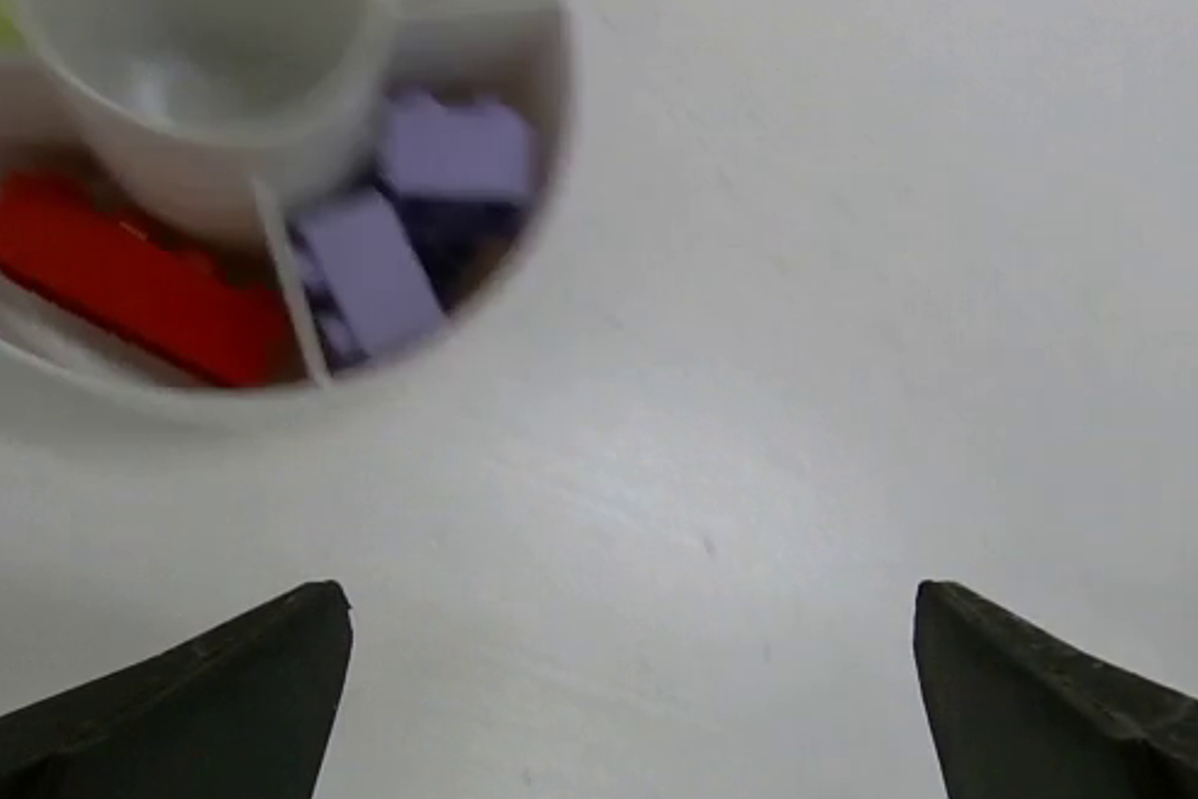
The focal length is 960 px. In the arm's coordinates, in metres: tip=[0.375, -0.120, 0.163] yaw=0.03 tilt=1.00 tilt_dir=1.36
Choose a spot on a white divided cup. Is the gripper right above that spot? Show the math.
White divided cup: pixel (208, 32)
Spot straight below the gripper: (473, 586)
Offset right in the picture ≈ -0.074 m
Offset up in the picture ≈ 0.138 m
Picture right, in the arm's axes = (cos(yaw), sin(yaw)) = (cos(0.03), sin(0.03)) = (1.000, 0.030)
Picture up, in the arm's axes = (-sin(yaw), cos(yaw)) = (-0.030, 1.000)
Move = offset right * picture right + offset up * picture up = -0.074 * (1.000, 0.030) + 0.138 * (-0.030, 1.000) = (-0.078, 0.136) m
Goal = tip + move = (0.375, -0.120) + (-0.078, 0.136) = (0.297, 0.016) m
Length of the move = sqrt((-0.078)^2 + 0.136^2) = 0.157 m
Lined up (within 0.02 m)? 0.157 >= 0.02, so no
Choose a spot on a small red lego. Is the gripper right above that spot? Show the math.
Small red lego: pixel (79, 254)
Spot straight below the gripper: (473, 586)
Offset right in the picture ≈ -0.096 m
Offset up in the picture ≈ 0.074 m
Picture right, in the arm's axes = (cos(yaw), sin(yaw)) = (cos(0.03), sin(0.03)) = (1.000, 0.030)
Picture up, in the arm's axes = (-sin(yaw), cos(yaw)) = (-0.030, 1.000)
Move = offset right * picture right + offset up * picture up = -0.096 * (1.000, 0.030) + 0.074 * (-0.030, 1.000) = (-0.098, 0.071) m
Goal = tip + move = (0.375, -0.120) + (-0.098, 0.071) = (0.277, -0.049) m
Length of the move = sqrt((-0.098)^2 + 0.071^2) = 0.121 m
Lined up (within 0.02 m)? 0.121 >= 0.02, so no
